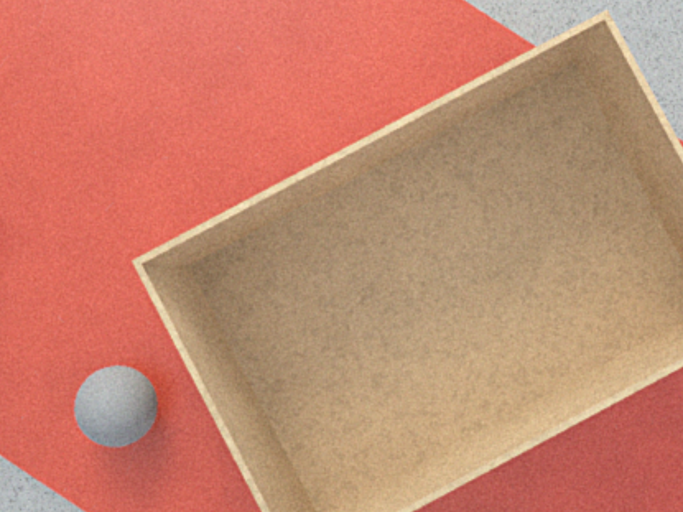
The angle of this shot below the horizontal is 85°.
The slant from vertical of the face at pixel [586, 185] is 90°.
